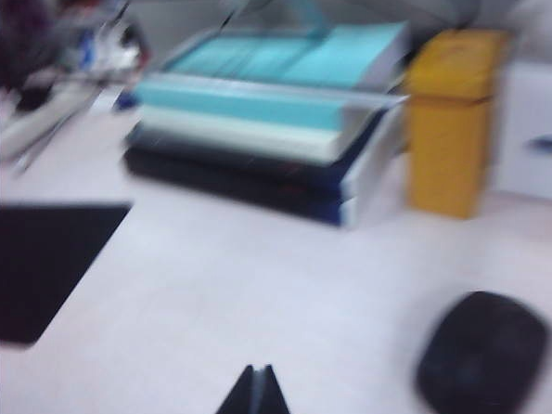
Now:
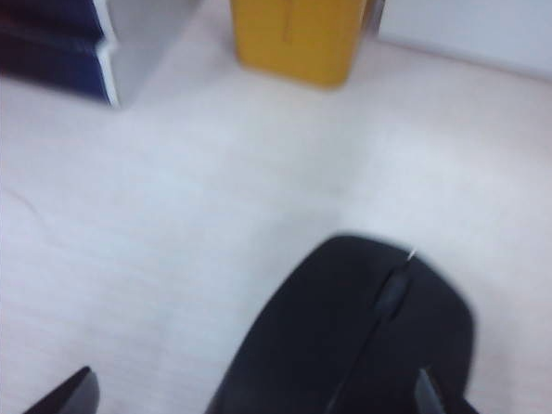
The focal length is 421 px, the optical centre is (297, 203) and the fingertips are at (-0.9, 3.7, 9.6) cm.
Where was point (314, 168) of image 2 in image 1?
[457, 259]
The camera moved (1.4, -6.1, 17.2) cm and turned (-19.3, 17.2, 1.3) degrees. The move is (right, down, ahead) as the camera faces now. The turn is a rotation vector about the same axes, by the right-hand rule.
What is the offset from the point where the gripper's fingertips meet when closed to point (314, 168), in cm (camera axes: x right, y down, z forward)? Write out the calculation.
In image 1: (457, 259)
Lens distortion: small
With the camera's turn undone = (457, 259) rotated by (19.3, -17.2, -1.3) degrees = (323, 113)
Shift in y = 113 - 168 = -55 px
Pixels from centre = 113 - 203 = -90 px
Depth = (focal length * move down - pixels from centre * move ahead) / shift = (421 * (-6.1) - (-90) * 17.2) / (-55) = (-2568.1 - (-1548)) / (-55) = -1020.1 / (-55) = 18.5 cm
Right of the camera = (x - centre x) * depth / focal length = (314 - 297) * 18.5 / 421 = 0.7 cm
Down from the camera = (y - centre y) * depth / focal length = (168 - 203) * 18.5 / 421 = -1.5 cm
From the fingertips = (right, down, depth) - fingertips = (0.7, -1.5, 18.5) - (-0.9, 3.7, 9.6) = (1.6, -5.2, 8.9) cm
If I closed now, would that point be between the fingertips? no
